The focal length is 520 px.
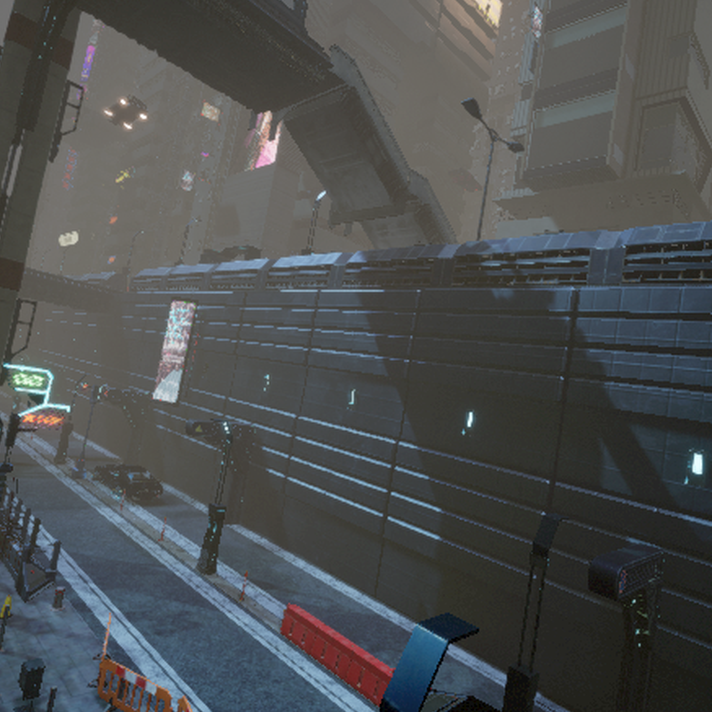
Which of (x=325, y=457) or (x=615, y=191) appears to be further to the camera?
(x=615, y=191)

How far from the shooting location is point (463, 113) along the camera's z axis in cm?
6589

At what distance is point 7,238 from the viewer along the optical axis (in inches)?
744

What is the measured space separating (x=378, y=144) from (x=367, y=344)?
32.8 ft

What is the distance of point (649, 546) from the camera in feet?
45.9

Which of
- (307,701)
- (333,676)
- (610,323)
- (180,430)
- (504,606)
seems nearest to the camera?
(307,701)

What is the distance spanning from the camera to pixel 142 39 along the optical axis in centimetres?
2057

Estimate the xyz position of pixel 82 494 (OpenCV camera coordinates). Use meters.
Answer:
(-13.93, 6.99, 26.16)

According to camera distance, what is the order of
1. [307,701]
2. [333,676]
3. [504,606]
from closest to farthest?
[307,701] < [333,676] < [504,606]

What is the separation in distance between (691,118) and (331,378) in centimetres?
3189

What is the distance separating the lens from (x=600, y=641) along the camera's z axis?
14784 mm

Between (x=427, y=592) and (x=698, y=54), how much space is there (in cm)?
3949

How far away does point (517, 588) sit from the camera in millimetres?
16292

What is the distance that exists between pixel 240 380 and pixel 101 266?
5418 centimetres

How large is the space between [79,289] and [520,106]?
37788 mm

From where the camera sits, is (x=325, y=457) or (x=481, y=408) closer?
(x=481, y=408)

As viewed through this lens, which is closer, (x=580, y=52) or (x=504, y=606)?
(x=504, y=606)

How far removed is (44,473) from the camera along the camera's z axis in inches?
1133

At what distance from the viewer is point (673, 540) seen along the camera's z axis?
13814mm

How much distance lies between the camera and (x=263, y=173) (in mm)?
49928

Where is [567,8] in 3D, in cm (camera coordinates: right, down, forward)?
(1499, -2471, 3684)

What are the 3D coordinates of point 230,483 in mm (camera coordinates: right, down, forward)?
(-6239, 6234, 25747)

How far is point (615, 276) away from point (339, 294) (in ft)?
37.5
